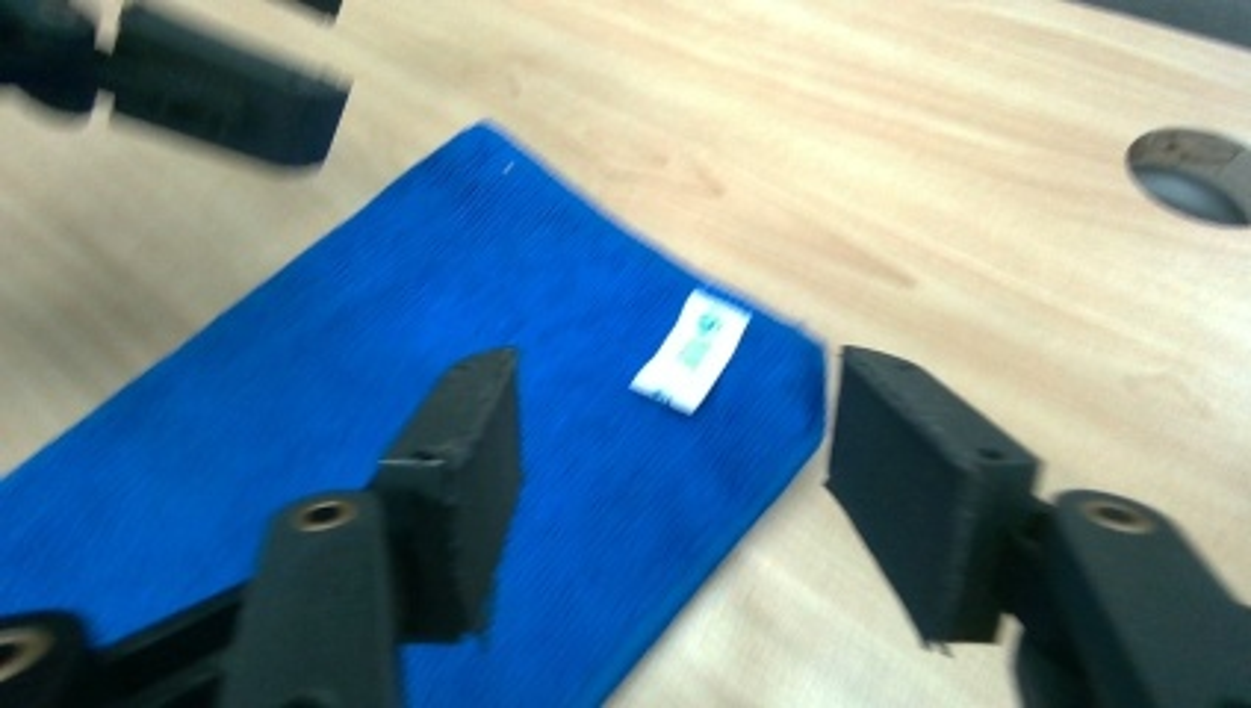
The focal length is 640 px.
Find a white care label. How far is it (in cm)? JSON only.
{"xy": [680, 376], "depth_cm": 18.1}
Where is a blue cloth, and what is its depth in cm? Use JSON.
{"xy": [476, 264], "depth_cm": 20.8}
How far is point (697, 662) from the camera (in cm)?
15.0
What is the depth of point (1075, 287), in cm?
20.1
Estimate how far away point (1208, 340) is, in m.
0.189
